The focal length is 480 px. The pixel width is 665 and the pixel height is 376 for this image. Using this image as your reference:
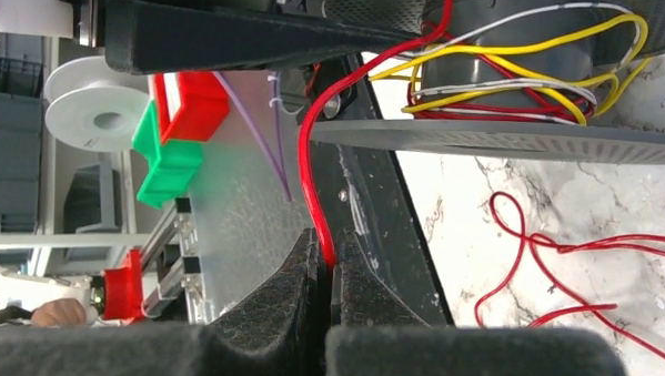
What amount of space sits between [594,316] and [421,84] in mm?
192

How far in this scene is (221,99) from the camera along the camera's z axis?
75.6 centimetres

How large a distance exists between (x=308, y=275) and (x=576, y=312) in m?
0.263

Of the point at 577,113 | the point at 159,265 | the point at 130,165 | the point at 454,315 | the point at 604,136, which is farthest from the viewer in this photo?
the point at 130,165

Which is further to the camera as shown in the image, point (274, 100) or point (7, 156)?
point (7, 156)

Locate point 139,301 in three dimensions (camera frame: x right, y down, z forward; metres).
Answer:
(-0.404, 0.237, 1.028)

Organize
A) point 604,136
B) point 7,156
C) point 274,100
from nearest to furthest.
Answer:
1. point 604,136
2. point 274,100
3. point 7,156

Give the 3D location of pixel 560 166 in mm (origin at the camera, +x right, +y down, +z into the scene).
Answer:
(151, -14, 313)

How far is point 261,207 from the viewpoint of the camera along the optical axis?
66.1cm

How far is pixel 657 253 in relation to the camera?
25.9 centimetres

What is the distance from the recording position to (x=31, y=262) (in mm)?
1973

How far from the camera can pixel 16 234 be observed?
184.6 centimetres

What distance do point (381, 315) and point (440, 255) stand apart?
1.081 feet

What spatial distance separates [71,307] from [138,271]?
0.140 meters

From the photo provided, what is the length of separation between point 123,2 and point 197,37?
0.024m

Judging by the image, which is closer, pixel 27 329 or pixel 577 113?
pixel 27 329

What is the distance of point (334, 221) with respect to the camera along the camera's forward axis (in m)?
0.516

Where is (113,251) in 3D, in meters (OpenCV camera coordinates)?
(-0.942, 0.272, 2.117)

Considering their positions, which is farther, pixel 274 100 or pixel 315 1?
pixel 274 100

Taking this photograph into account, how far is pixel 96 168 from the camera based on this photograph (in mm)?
2121

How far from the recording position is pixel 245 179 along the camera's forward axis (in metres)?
0.705

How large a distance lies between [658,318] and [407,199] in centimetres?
21.8

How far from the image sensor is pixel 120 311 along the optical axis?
1.021 metres
